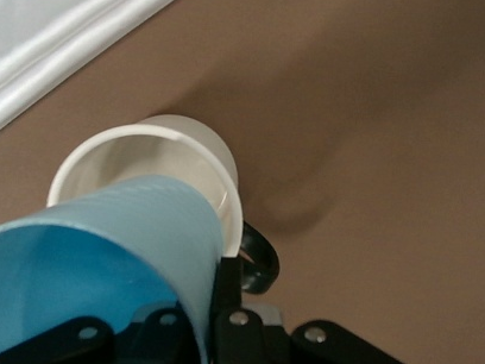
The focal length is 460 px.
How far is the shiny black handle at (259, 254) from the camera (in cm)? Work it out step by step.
Real span ≈ 3.6 cm
Opposite edges: (259, 231), (261, 293)
Apparent span = √((261 − 259)² + (293 − 231)²) = 62 px
Depth = focal length × real span ÷ apparent span = 460 × 3.6 ÷ 62 = 26.7 cm
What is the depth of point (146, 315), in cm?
12.2
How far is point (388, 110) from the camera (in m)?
0.294
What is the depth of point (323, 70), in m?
0.291
